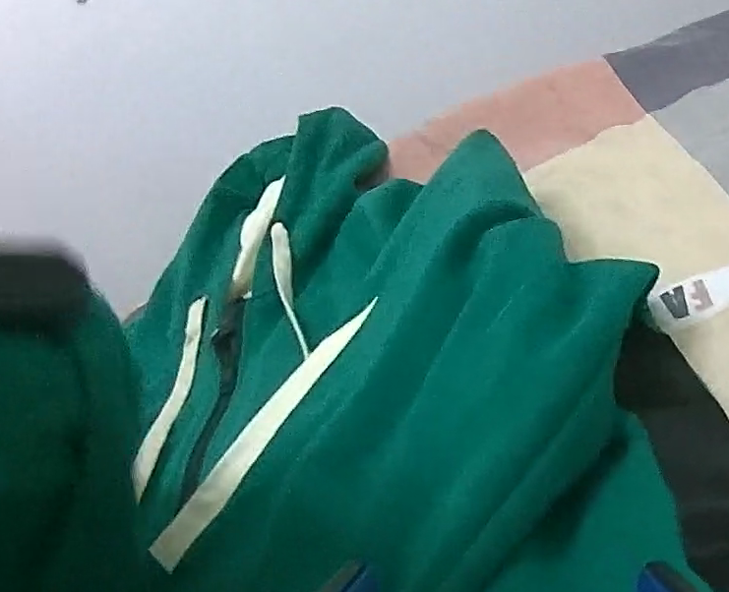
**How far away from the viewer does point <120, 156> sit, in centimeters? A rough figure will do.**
The depth is 152 cm.

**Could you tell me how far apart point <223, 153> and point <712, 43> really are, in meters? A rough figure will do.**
About 1.18 m.

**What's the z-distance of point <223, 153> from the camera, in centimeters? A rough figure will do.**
Its depth is about 151 cm.

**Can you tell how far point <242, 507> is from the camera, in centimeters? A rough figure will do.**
It's about 30 cm away.

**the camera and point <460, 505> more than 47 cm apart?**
Nope

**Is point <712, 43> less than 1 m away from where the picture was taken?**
Yep

